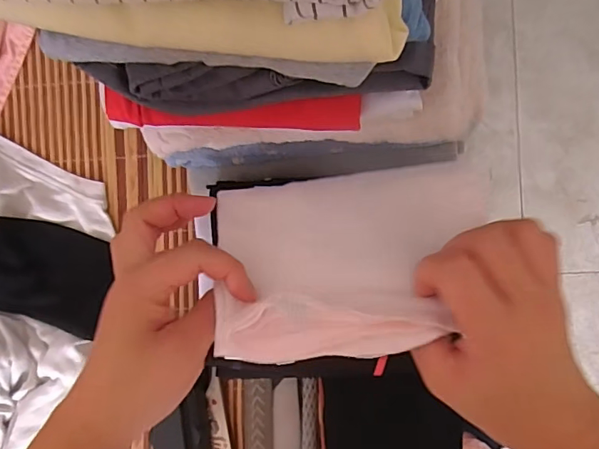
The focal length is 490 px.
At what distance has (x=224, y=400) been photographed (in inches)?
18.47

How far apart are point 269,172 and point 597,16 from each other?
2.742 ft

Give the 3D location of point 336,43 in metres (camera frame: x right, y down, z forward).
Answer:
(0.014, -0.069, 0.187)

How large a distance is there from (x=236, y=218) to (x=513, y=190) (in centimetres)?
76.8

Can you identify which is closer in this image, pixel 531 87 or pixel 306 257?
pixel 306 257

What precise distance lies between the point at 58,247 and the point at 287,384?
25.9cm

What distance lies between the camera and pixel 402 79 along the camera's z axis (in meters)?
0.280

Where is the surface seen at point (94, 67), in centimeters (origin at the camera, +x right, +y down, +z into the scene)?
(-11.8, -9.1, 28.5)

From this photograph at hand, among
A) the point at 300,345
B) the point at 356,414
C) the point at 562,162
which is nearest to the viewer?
the point at 300,345

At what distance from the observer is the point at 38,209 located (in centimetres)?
47.8

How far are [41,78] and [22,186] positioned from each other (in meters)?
0.108

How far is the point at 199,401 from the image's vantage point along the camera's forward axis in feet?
1.475

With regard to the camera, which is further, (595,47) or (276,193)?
(595,47)

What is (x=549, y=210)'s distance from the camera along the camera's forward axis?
90.4 centimetres

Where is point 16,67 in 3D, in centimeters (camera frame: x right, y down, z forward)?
(-27.7, -15.4, 48.2)

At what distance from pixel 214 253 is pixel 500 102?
0.833m

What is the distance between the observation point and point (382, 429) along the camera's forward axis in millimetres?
470

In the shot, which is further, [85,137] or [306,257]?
[85,137]

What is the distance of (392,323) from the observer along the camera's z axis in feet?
0.812

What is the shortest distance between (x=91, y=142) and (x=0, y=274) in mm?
152

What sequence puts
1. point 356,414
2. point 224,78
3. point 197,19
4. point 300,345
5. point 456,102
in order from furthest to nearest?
point 356,414 > point 456,102 > point 224,78 > point 300,345 > point 197,19

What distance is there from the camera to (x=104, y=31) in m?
0.204

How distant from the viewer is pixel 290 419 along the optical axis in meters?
0.471
